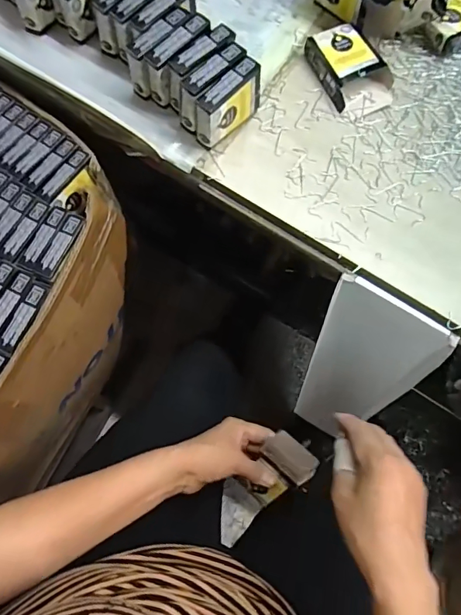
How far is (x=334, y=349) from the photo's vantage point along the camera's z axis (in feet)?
1.554

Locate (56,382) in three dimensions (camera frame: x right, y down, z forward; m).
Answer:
(-0.215, 0.093, 0.551)

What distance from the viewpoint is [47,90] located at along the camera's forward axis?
0.481 meters

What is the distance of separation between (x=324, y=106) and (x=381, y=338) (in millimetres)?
247

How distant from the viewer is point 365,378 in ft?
1.487

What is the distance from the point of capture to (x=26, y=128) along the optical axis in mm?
486

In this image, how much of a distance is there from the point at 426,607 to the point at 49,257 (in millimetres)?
429

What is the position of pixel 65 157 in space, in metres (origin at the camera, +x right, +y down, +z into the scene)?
(-0.175, -0.159, 0.474)

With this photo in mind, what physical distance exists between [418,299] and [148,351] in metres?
0.827

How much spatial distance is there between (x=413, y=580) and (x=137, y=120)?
0.465 m

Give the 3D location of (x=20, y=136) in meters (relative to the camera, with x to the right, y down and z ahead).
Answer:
(-0.227, -0.184, 0.482)

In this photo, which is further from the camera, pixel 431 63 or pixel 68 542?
pixel 431 63

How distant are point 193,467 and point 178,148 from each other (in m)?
0.323

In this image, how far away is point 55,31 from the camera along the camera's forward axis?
1.614ft

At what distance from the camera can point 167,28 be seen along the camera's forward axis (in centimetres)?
42.1

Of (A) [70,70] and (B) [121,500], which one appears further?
(A) [70,70]

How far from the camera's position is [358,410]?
450 millimetres

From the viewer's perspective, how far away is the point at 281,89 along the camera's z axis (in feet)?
1.555

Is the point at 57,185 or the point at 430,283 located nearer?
the point at 430,283

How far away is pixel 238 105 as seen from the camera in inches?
16.76

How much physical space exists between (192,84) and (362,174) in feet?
0.602
